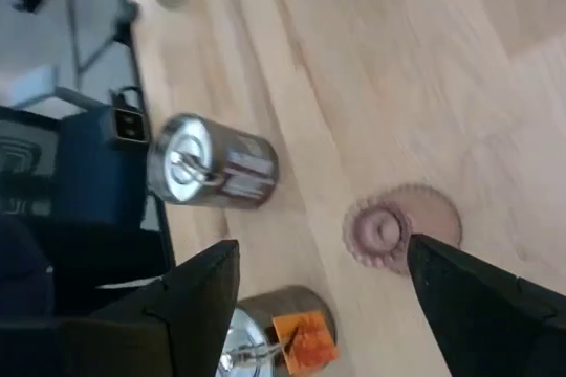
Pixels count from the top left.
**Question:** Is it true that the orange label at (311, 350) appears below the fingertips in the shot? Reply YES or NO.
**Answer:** YES

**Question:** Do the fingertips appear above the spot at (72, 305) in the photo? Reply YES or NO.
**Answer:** YES

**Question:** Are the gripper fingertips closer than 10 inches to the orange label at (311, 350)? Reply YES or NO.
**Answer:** YES

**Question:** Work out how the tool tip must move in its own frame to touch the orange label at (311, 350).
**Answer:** 0.1 inches to the right; 4.8 inches down; 3.1 inches forward

